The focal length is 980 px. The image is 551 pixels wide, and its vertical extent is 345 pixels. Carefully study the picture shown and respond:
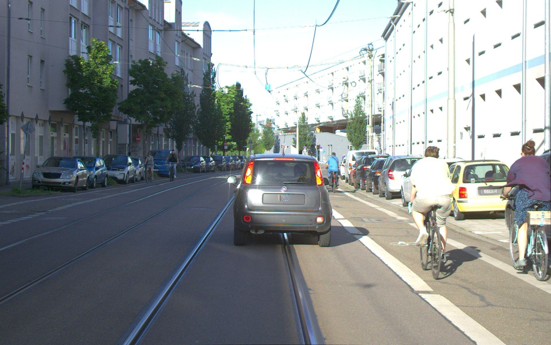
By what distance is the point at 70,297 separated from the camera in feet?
34.2

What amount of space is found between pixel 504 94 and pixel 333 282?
23.5 meters

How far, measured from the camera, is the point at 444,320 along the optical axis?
9.34m

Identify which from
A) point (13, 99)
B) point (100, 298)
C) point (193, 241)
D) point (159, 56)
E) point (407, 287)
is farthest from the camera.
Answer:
point (159, 56)

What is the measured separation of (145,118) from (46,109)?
53.6ft

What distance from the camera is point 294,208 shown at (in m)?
15.5

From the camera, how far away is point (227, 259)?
14.2 m

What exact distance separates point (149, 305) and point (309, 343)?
2304mm

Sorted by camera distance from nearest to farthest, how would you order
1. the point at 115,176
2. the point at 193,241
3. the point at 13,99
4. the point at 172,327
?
the point at 172,327 → the point at 193,241 → the point at 13,99 → the point at 115,176

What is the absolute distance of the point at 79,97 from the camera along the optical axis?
172 ft

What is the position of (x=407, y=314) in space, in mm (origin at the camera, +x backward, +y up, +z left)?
(-9548, -1406, -1297)

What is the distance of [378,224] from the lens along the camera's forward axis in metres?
22.1

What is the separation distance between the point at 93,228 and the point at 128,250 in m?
4.85

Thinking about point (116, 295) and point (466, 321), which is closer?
point (466, 321)

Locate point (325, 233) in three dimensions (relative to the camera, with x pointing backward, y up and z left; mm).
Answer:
(-15601, -1011, -829)

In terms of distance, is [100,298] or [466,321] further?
[100,298]

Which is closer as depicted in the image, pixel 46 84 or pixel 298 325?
pixel 298 325

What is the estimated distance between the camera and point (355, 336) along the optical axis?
834 centimetres

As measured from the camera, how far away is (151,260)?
14036 millimetres

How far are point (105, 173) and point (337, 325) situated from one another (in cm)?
3838

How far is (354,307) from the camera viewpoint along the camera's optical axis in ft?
32.8

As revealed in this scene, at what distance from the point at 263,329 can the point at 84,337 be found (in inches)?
60.9

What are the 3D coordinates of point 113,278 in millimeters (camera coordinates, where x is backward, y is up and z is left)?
(-12022, -1326, 1961)
